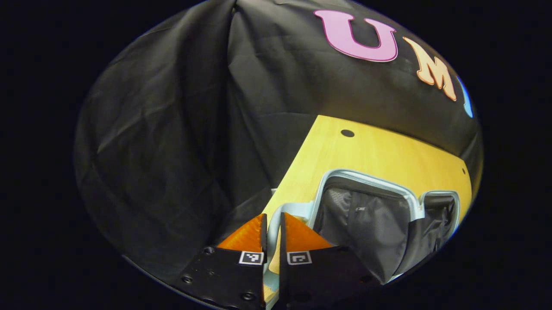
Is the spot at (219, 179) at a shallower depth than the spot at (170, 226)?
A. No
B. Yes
A
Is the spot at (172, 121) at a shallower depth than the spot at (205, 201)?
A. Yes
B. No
A
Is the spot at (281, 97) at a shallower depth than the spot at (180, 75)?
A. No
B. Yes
A
